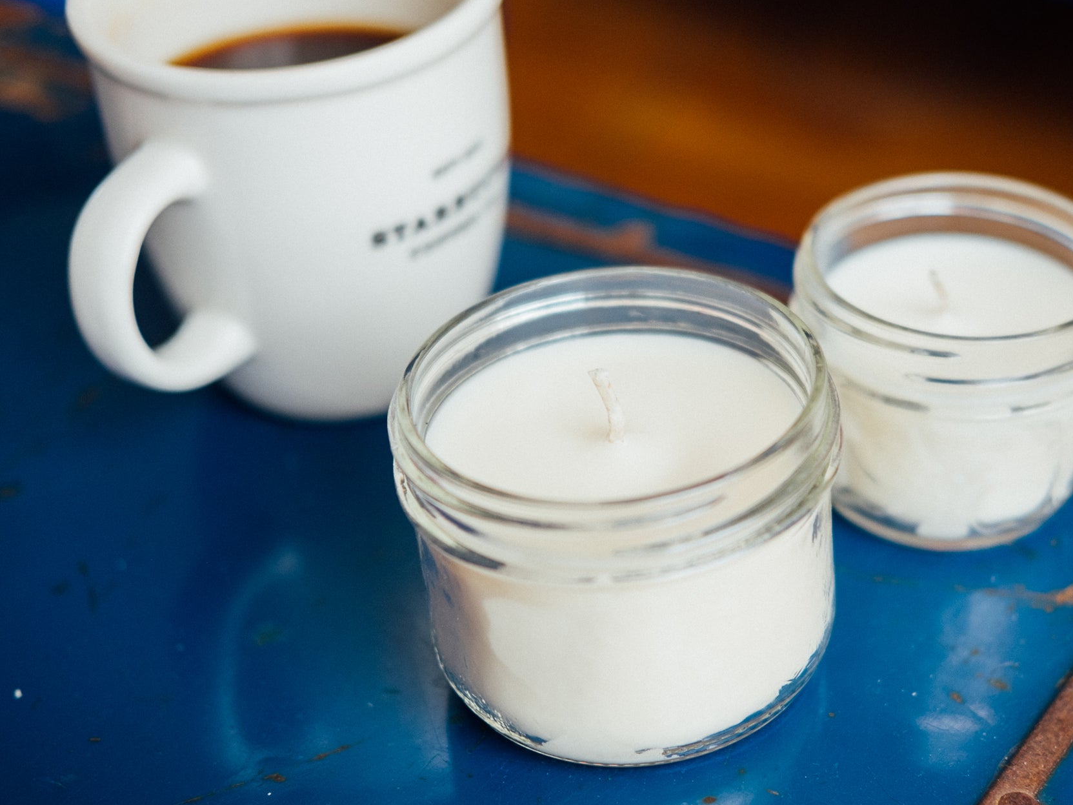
the mug handle depth:
15.1 inches
camera depth of the glass jar rim at <570, 508>:
13.0 inches
the spot at pixel <280, 481> rearward offset from the small glass jar at <626, 569>:
3.9 inches
